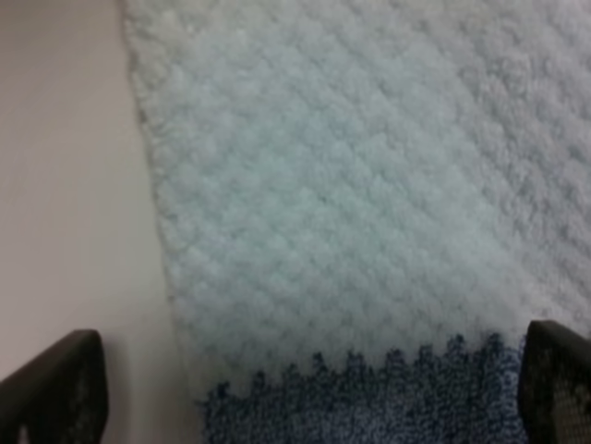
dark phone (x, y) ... not in this picture
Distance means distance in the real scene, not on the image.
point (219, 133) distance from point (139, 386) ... 6.9cm
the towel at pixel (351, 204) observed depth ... 12.2cm
